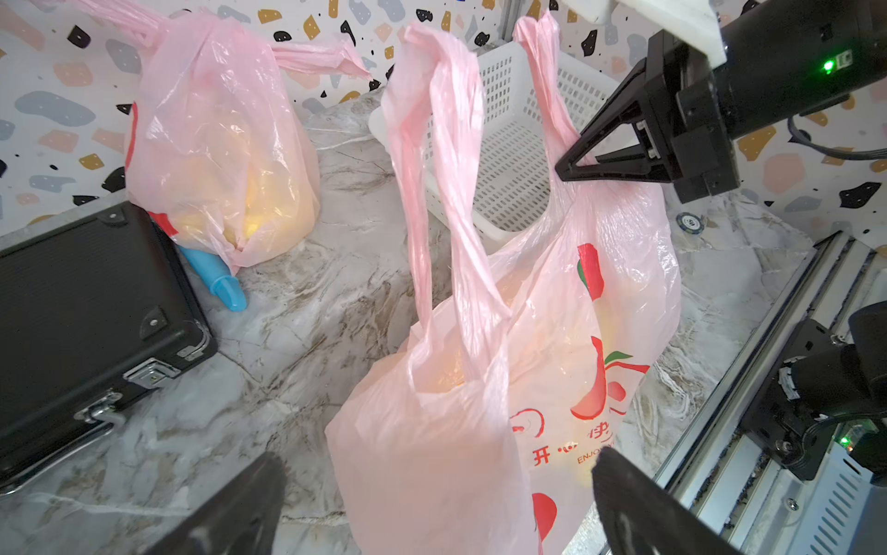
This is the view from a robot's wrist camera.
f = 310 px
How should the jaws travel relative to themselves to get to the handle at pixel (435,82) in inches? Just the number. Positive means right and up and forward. (0.0, 4.0, 3.8)
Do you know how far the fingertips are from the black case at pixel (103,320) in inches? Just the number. 14.9
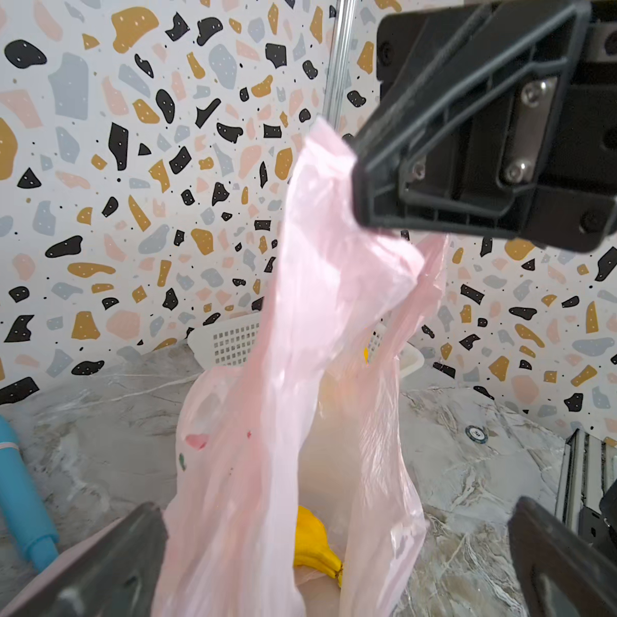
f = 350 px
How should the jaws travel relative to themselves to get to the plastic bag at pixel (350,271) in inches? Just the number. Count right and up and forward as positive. (0.1, 2.2, 1.1)
